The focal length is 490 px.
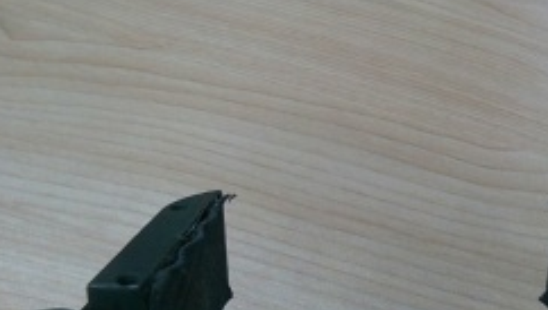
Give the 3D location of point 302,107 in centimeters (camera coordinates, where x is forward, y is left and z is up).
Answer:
(20.1, -1.2, 1.9)

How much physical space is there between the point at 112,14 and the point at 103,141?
7.9cm

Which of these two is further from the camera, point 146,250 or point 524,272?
point 524,272

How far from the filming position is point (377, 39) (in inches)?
8.89

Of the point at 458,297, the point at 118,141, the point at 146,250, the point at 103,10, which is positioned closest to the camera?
the point at 146,250

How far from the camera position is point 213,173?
0.600 feet

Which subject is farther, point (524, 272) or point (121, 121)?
point (121, 121)

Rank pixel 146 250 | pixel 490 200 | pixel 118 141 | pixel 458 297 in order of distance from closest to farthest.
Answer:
pixel 146 250 → pixel 458 297 → pixel 490 200 → pixel 118 141

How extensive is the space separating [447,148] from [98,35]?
0.161 m

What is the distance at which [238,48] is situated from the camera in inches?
8.89

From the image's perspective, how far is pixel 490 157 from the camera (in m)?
0.178

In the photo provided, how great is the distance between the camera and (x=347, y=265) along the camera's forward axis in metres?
0.155

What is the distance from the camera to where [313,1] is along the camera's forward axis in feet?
0.808

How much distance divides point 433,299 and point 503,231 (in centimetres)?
3.7

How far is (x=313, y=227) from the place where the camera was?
0.165 metres

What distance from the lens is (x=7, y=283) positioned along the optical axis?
0.528ft

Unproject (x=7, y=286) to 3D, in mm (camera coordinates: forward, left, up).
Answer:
(161, 81, -41)

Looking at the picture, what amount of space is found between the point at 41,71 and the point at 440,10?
0.595 feet

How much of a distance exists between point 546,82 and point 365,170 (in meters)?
0.096

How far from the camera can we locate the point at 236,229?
167 mm

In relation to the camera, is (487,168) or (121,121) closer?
(487,168)

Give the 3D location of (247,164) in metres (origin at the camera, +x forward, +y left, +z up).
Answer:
(0.184, 0.009, -0.004)

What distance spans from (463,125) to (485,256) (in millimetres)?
59
